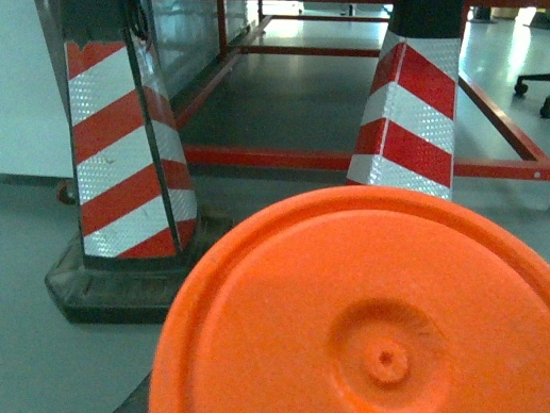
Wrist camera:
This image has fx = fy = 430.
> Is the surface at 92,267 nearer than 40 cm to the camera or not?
no
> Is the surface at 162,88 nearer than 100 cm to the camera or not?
yes
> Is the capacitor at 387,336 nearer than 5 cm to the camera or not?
no
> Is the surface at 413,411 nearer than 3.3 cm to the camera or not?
no
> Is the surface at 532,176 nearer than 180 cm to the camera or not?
yes
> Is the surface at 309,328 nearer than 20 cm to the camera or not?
yes
